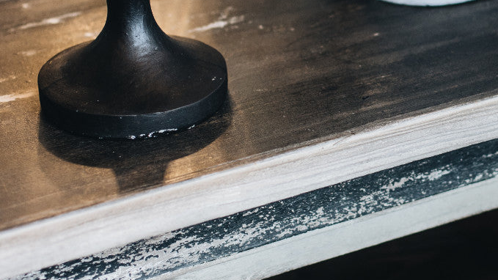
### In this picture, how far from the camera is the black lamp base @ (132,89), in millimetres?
849 mm.

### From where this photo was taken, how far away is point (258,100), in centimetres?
88.3 cm.

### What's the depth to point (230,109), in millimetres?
875 mm.

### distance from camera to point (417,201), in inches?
35.6 in.

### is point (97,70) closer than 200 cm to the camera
Yes.

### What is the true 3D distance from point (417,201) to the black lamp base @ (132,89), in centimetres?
19.3 cm.

